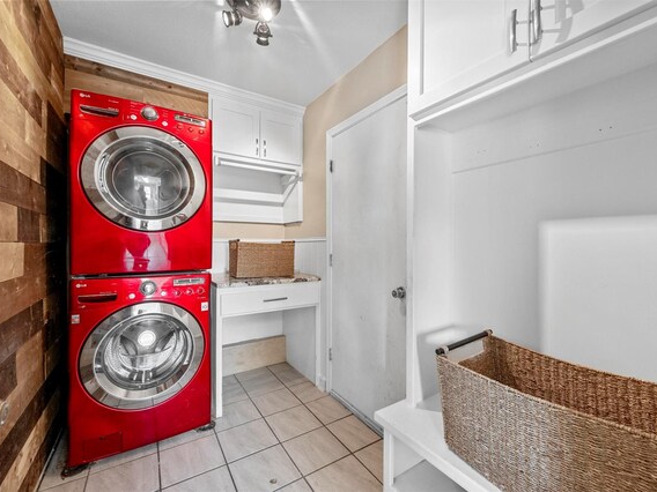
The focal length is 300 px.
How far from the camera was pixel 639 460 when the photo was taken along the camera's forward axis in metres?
0.52

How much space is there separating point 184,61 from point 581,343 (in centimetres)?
267

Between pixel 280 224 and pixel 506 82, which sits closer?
pixel 506 82

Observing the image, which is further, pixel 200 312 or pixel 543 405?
pixel 200 312

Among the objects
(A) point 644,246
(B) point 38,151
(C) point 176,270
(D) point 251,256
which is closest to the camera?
(A) point 644,246

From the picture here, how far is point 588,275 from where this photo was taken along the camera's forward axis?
90cm

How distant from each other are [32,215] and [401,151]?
176 cm

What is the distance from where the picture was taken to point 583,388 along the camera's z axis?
31.9 inches

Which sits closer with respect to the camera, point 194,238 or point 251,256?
point 194,238

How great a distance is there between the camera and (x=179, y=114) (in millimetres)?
1809

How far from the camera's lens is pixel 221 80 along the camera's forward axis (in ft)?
7.73

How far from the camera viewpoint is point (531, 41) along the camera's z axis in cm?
74

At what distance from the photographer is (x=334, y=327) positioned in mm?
2257

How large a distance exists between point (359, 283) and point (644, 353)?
1369 millimetres

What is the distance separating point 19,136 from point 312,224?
172 centimetres

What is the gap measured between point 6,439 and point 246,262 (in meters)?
1.36

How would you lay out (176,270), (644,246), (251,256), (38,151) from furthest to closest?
(251,256) → (176,270) → (38,151) → (644,246)

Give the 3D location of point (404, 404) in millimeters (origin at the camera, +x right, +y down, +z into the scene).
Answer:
(282, 587, 1111)

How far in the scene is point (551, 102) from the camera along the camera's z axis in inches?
37.6

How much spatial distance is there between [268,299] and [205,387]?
25.6 inches

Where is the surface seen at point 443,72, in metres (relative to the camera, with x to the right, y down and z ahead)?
(0.38, -0.56, 0.97)

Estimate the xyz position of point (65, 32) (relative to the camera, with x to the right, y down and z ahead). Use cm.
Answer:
(-157, -128, 188)

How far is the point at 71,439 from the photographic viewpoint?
1.54 metres
